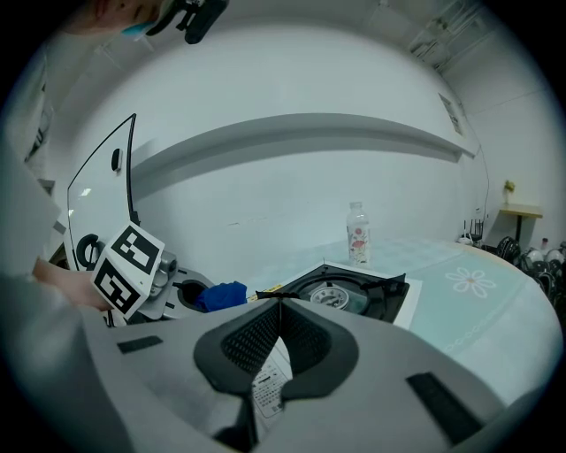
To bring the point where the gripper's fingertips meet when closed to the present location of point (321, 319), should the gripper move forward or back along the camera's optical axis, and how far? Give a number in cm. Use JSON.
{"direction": "back", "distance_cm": 3.9}

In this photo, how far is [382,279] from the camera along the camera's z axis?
212 millimetres

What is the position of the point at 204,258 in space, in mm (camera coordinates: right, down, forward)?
(-485, 170, 755)

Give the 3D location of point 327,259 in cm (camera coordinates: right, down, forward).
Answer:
(20.0, 12.7, 57.5)

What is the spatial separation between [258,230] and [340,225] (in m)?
0.495

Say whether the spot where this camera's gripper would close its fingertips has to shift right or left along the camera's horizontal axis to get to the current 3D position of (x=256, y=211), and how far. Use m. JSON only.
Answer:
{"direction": "left", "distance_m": 0.140}

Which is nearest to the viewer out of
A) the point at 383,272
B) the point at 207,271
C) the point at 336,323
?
the point at 336,323

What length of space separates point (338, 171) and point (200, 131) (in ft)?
2.614

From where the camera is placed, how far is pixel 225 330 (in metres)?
0.054

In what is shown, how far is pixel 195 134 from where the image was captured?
1.688ft

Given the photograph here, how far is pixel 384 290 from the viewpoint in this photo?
0.605ft

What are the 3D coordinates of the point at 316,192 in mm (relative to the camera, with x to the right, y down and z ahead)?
(195, -227, 753)

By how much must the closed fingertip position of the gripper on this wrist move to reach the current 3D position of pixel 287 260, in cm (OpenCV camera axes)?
(3.2, 9.3, 55.3)

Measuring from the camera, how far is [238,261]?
0.773 metres

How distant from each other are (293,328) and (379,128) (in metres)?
1.198

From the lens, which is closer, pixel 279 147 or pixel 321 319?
pixel 321 319

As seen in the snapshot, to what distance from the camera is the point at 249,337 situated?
0.212ft

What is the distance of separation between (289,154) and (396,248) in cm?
73.9

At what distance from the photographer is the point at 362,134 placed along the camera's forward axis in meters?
0.718

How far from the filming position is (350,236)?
40.6 centimetres

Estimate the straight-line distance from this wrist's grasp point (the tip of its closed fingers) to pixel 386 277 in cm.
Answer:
23.5

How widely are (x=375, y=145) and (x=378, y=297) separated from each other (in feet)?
3.386

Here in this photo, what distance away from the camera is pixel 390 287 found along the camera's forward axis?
18.3 centimetres

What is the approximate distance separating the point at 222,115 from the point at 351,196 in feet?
2.817

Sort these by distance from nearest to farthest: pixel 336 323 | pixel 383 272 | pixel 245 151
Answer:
pixel 336 323, pixel 383 272, pixel 245 151

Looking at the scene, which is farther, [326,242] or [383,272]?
[326,242]
